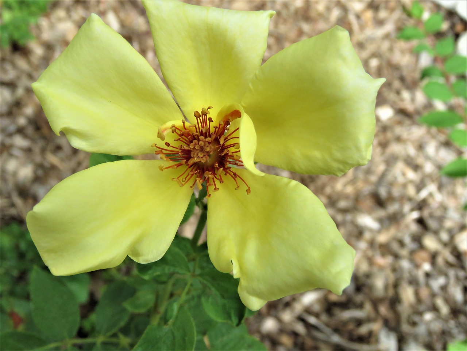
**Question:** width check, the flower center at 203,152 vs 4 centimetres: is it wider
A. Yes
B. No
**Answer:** B.

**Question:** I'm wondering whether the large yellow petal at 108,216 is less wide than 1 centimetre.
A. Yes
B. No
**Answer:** B.

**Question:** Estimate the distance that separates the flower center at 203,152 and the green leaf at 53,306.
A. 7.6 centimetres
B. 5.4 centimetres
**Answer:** A.

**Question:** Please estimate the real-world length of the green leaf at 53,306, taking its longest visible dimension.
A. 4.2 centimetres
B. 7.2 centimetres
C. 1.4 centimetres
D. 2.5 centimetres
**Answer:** D.

